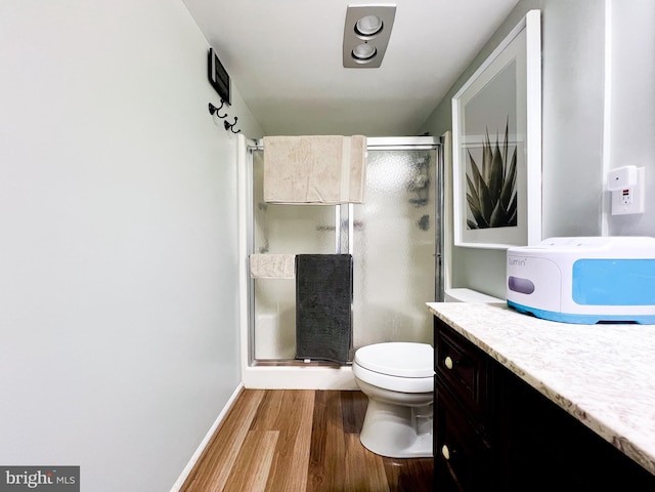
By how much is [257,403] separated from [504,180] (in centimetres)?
193

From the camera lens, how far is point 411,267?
7.16 feet

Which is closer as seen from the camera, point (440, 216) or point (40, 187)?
point (40, 187)

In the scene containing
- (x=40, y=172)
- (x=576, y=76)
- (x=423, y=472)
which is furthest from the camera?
(x=423, y=472)

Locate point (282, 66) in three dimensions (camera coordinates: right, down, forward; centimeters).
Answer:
(-27, -108, 177)

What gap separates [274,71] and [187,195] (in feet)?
3.38

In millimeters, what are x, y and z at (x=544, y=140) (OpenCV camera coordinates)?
(862, -416, 1168)

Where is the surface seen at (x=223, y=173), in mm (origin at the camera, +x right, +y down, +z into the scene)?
(-639, -444, 1813)

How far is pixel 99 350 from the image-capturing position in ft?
2.67

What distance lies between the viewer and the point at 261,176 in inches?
86.0

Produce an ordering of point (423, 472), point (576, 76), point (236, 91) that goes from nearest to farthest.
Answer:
point (576, 76) → point (423, 472) → point (236, 91)

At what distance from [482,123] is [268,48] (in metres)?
1.21

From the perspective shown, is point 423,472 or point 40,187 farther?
point 423,472

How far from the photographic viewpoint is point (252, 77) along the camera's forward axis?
6.21 ft

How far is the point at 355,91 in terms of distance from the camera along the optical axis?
2.08 meters

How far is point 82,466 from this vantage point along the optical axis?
76 cm

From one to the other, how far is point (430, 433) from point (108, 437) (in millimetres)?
1357

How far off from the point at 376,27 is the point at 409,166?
938 mm

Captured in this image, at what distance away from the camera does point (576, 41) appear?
3.29 ft

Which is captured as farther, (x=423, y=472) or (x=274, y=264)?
(x=274, y=264)

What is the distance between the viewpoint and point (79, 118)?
759 millimetres

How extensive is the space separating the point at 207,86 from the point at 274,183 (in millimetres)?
663

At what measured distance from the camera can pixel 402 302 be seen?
219 cm
